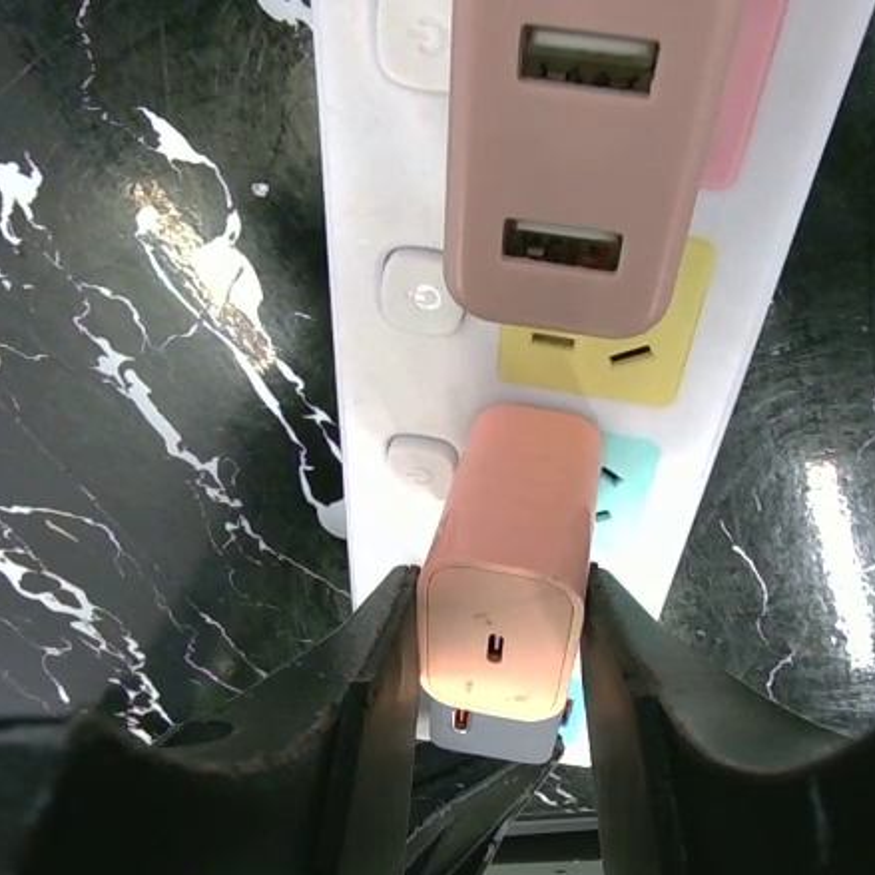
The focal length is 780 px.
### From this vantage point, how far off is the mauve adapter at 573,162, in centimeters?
7.6

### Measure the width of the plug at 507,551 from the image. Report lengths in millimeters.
26

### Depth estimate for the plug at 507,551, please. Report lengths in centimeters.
12.6

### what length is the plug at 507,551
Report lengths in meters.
0.057

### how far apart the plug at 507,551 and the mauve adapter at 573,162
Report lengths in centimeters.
6.6

